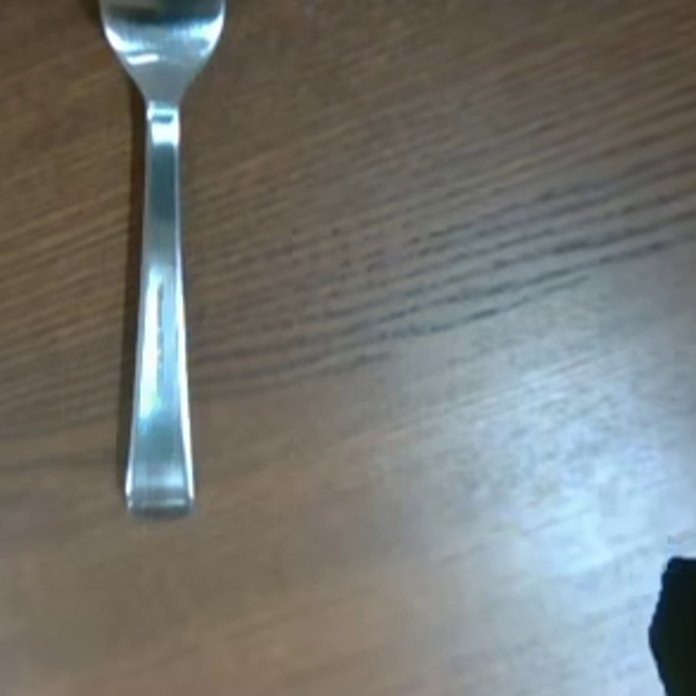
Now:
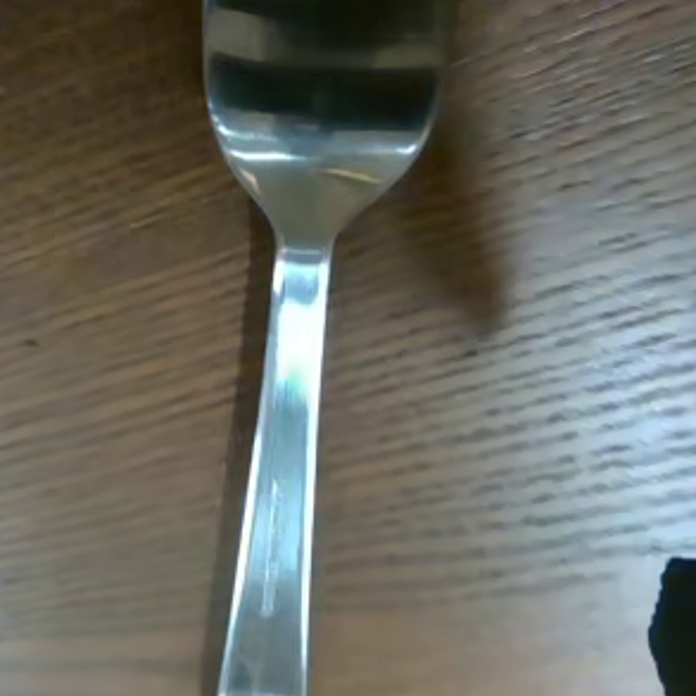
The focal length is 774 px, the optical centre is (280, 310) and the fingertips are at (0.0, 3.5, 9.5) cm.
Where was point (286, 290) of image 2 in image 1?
[154, 140]
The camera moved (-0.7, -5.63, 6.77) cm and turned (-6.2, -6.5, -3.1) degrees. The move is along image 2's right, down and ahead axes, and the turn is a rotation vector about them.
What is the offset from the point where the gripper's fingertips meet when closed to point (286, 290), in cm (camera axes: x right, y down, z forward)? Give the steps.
Same point in image 1: (154, 140)
Lens distortion: small
Without the rotation = (154, 140) rotated by (6.2, 6.5, 3.1) degrees = (252, 48)
Disparity in y = 48 - 290 = -242 px
Pixels from centre = 48 - 310 = -262 px
Depth = (focal length * move down - pixels from centre * move ahead) / disparity = (774 * (-5.63) - (-262) * 6.77) / (-242) = (-4357.62 - (-1773.74)) / (-242) = -2583.88 / (-242) = 10.7 cm
Right of the camera = (x - centre x) * depth / focal length = (286 - 280) * 10.7 / 774 = 0.1 cm
Down from the camera = (y - centre y) * depth / focal length = (290 - 310) * 10.7 / 774 = -0.3 cm
Offset = (right, down, depth) - fingertips = (0.1, -0.3, 10.7) - (0.0, 3.5, 9.5) = (0.1, -3.8, 1.2) cm
Between the fingers? no
